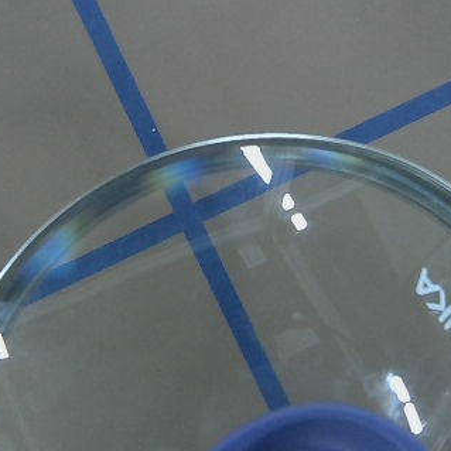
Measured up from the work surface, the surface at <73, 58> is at 0.0 cm.
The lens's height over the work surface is 30.7 cm.
